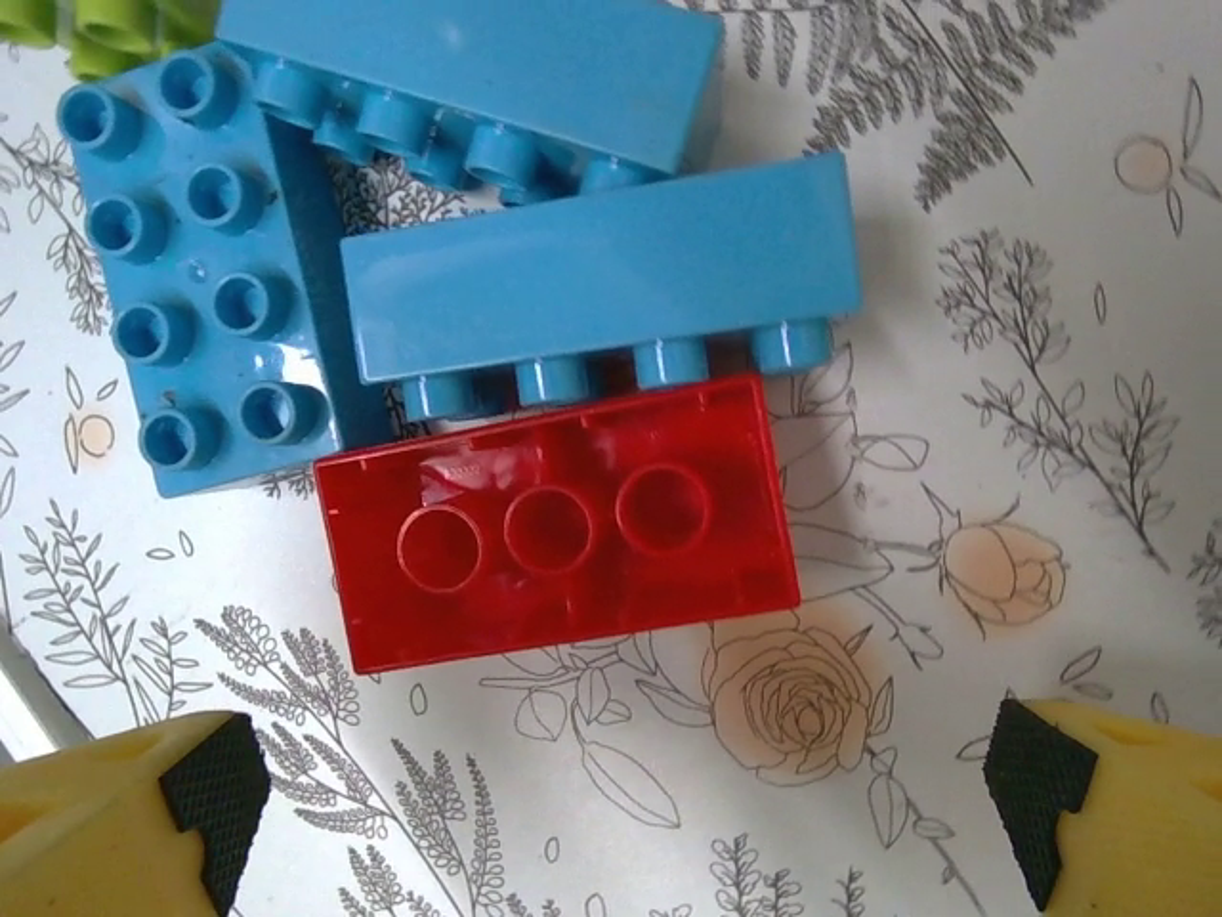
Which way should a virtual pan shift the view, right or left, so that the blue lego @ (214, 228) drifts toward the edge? Right
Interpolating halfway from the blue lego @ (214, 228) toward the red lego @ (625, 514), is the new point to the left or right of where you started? Right
